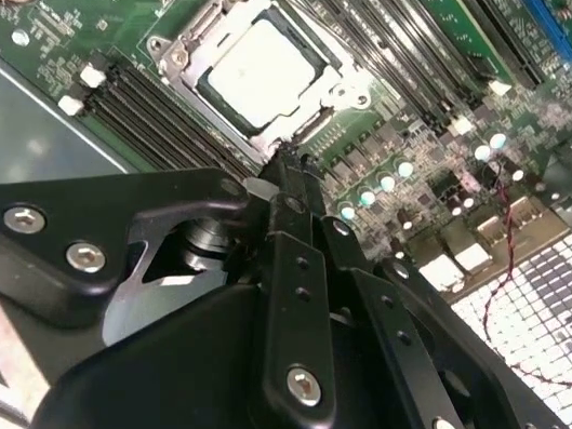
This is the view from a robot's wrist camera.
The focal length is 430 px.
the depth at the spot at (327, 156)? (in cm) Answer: 24.2 cm from the camera.
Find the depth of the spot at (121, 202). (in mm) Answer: 84 mm from the camera.
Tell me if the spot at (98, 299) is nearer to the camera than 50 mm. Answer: nope
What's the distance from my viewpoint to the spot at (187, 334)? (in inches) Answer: 2.8 in, roughly.
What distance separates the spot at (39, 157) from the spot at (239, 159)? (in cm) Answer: Close to 10.5 cm.
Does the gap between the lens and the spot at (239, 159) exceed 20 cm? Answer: yep
